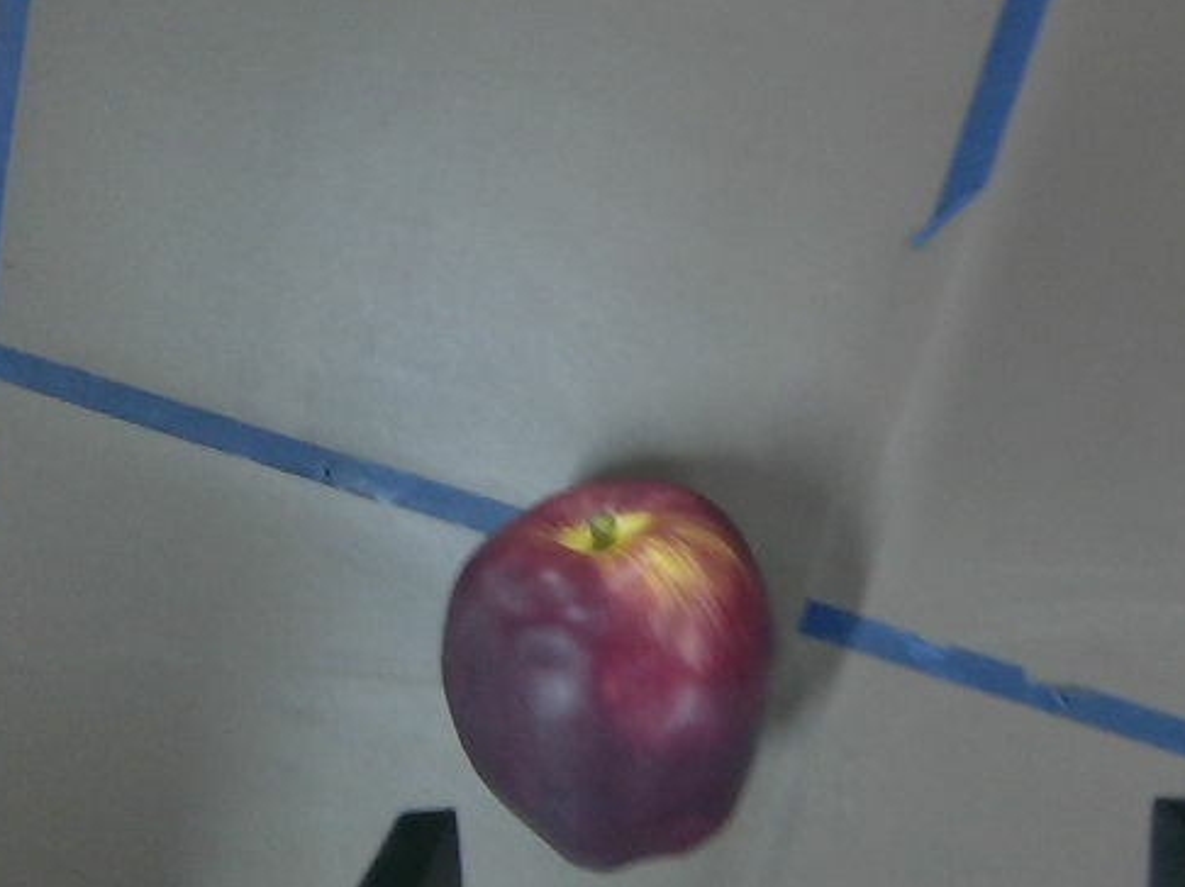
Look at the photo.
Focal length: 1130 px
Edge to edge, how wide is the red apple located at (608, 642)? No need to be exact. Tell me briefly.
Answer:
The physical width of the red apple located at (608, 642) comes out to 7 cm.
